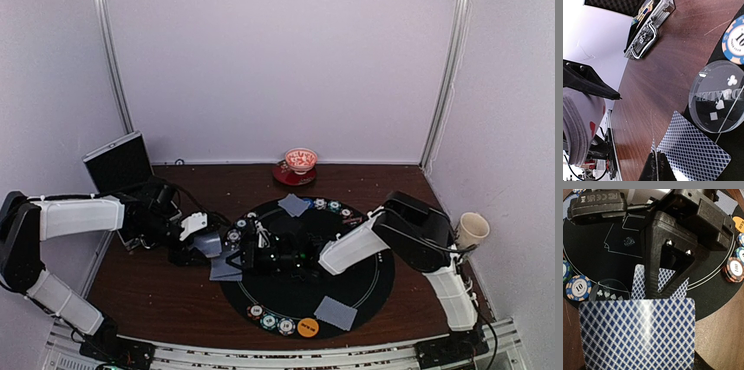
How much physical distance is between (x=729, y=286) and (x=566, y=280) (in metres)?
0.262

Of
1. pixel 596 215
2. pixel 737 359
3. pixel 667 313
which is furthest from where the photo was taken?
pixel 737 359

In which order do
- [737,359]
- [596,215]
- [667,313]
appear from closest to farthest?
[667,313] < [596,215] < [737,359]

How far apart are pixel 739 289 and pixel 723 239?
0.135 metres

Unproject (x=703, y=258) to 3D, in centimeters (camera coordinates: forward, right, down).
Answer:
(11.8, 4.9, -2.1)

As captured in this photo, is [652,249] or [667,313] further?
[652,249]

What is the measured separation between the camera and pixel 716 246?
0.101m

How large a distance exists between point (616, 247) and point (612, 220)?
0.096 meters

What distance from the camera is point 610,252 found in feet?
0.635

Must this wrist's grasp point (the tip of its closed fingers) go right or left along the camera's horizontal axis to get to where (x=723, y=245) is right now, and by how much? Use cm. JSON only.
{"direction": "right", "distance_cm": 6.4}

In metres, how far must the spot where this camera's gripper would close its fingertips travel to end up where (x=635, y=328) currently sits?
0.047

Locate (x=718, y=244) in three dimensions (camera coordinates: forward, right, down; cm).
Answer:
(9.4, 5.4, -2.9)

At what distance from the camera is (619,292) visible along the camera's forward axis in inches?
6.72

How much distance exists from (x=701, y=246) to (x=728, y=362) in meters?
0.179

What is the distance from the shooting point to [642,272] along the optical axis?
0.123m

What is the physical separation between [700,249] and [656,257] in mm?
44

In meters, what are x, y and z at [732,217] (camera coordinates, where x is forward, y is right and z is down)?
(0.226, 0.178, -0.138)

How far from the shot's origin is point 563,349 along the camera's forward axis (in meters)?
0.147

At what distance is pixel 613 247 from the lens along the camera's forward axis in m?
0.196

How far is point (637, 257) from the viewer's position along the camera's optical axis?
0.627ft

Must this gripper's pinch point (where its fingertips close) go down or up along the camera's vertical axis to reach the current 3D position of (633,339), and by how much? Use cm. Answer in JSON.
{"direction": "up", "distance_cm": 2.7}

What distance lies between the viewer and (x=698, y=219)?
0.082 meters

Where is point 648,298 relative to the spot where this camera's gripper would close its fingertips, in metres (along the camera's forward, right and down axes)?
(0.032, 0.000, -0.037)

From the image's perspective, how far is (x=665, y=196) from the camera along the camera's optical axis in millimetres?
88

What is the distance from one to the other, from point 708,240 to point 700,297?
98mm

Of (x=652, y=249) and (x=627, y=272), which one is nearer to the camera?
(x=652, y=249)
